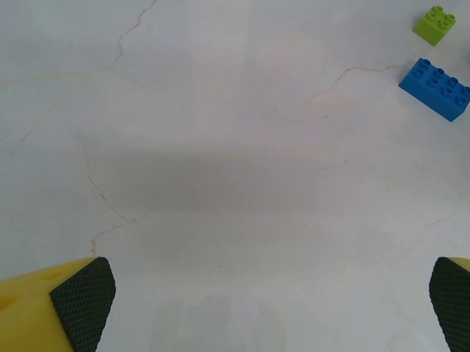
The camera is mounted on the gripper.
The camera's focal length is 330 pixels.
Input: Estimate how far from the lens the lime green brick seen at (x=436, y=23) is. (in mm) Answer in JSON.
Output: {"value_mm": 357}
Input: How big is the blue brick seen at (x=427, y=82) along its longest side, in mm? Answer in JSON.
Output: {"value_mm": 62}
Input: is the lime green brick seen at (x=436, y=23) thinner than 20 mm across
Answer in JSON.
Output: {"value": false}
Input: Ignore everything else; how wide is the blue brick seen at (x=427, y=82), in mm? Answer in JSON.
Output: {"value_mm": 35}
